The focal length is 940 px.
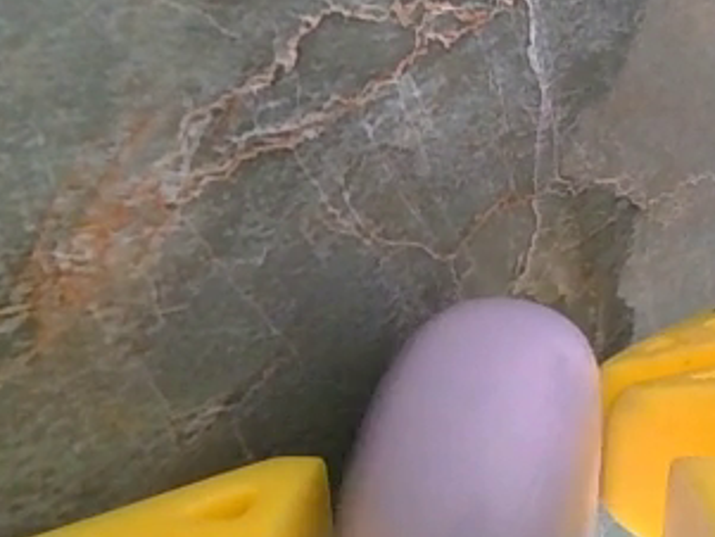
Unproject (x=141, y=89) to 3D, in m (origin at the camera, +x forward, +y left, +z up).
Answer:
(0.081, 0.018, 0.015)

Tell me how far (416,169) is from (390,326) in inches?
0.72

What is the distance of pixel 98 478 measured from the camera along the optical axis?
0.288ft

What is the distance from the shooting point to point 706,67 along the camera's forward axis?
0.494ft

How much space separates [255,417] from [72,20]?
0.142 feet

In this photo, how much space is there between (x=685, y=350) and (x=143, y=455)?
0.233 feet

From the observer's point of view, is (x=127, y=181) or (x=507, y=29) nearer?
(x=127, y=181)

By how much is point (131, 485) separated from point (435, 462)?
2.8 cm

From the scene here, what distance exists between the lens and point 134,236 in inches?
3.31

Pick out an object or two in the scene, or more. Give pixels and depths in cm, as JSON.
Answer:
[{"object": "lilac case", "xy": [457, 417], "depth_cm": 9.0}]

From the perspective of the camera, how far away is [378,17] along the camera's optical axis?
0.319 feet

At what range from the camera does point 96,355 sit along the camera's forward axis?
85 millimetres

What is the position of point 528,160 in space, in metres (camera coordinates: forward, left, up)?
(0.121, -0.023, 0.014)

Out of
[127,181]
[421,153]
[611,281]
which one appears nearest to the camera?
[127,181]

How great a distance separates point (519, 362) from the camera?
0.308 ft

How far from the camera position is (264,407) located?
3.91 inches

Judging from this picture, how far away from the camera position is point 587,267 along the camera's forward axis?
137 millimetres

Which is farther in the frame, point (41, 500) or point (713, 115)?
point (713, 115)
